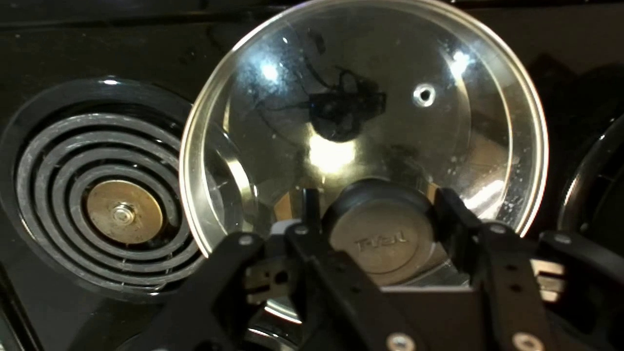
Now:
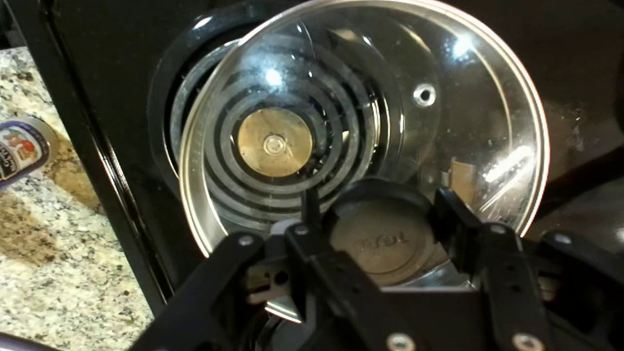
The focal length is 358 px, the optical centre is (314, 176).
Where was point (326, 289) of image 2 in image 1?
on the gripper
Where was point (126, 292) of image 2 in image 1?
hidden
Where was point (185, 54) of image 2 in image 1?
[30, 122]
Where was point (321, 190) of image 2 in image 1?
[174, 259]
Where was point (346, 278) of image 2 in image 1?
on the gripper
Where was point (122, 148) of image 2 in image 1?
out of view
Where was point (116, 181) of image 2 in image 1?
out of view
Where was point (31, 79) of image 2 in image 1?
out of view
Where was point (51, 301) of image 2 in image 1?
out of view
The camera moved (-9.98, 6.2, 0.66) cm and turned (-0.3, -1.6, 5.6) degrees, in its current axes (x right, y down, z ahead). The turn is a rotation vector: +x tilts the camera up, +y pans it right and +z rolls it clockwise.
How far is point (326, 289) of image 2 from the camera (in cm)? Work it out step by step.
Match in image 1: it moves with the camera, so can't triangulate
Depth by eye ≈ 8.9 cm
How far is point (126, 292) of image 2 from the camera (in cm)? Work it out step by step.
Match in image 1: hidden, so can't triangulate
Depth by eye ≈ 39.4 cm
